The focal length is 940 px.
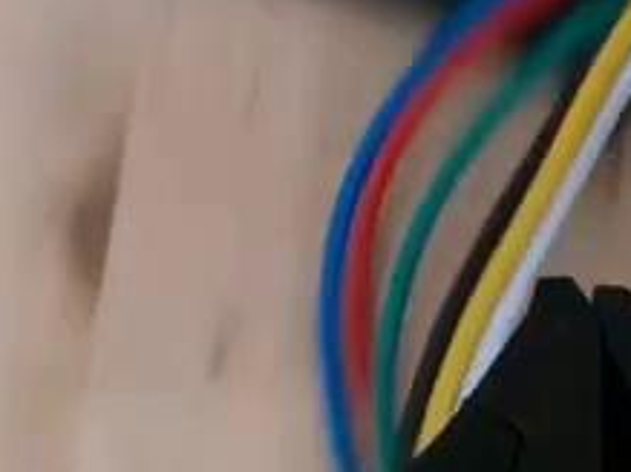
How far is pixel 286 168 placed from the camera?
21.6cm

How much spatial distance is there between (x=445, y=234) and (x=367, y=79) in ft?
0.13

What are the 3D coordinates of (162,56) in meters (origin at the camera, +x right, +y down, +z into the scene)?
(-0.034, -0.042, 0.227)

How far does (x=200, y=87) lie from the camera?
224mm

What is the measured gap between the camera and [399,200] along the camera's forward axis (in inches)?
8.24

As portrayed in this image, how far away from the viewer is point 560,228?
0.655ft

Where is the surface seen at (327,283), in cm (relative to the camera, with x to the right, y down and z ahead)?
(0.3, 1.0, 20.7)

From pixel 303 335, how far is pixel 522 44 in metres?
0.08

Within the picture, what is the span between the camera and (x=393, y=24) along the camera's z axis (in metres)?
0.22

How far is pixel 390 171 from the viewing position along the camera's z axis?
0.21 m

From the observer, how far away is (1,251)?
228 millimetres

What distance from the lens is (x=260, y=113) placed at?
8.65 inches

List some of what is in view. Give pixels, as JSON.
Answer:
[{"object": "cables", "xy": [522, 82]}]

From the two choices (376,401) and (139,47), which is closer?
(376,401)

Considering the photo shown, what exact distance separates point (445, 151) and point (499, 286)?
3.7 cm

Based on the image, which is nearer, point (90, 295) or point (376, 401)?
point (376, 401)

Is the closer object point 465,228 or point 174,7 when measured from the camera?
point 465,228

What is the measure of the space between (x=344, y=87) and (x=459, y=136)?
0.096 ft
